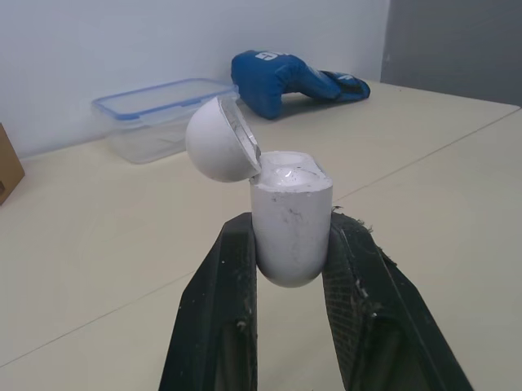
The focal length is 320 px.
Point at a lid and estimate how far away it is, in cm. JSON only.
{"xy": [216, 141], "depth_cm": 7.3}
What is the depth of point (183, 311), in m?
0.063
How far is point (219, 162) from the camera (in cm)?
7.5
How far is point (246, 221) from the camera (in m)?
0.084
